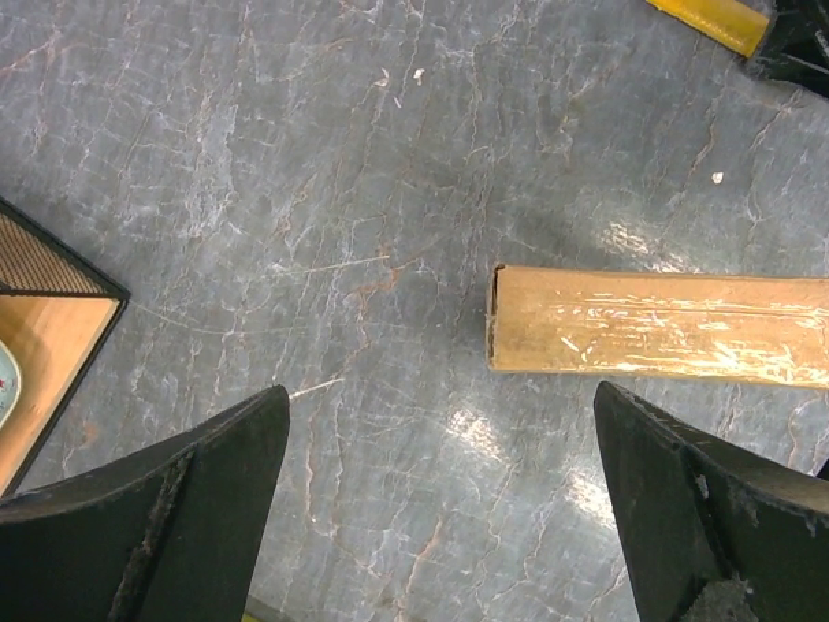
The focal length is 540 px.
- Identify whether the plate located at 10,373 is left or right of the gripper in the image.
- Left.
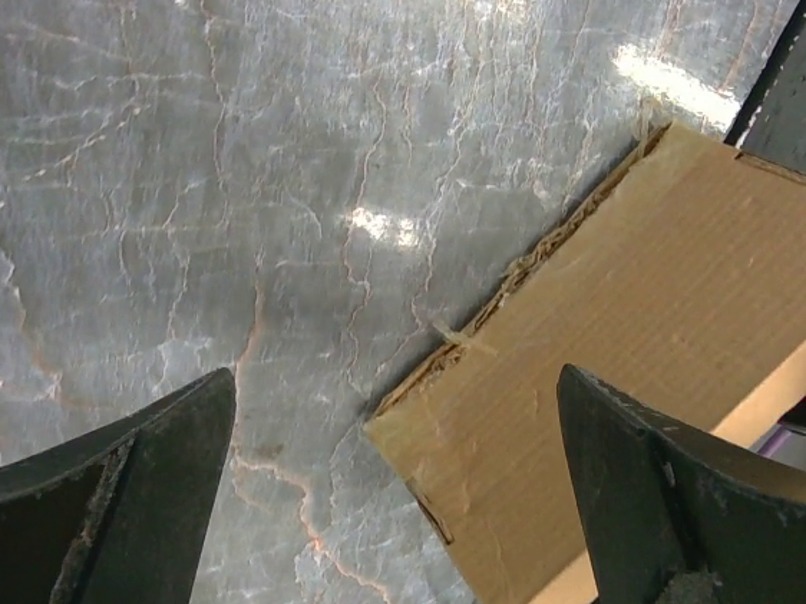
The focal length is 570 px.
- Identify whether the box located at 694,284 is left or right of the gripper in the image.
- Right.
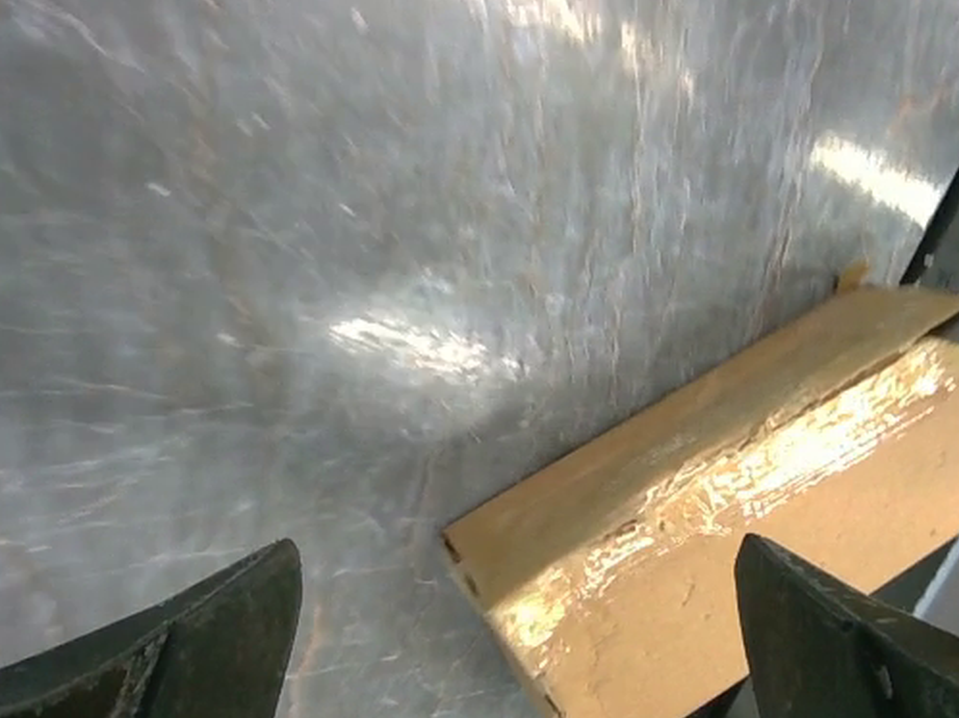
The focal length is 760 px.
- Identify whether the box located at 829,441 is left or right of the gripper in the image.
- Right.
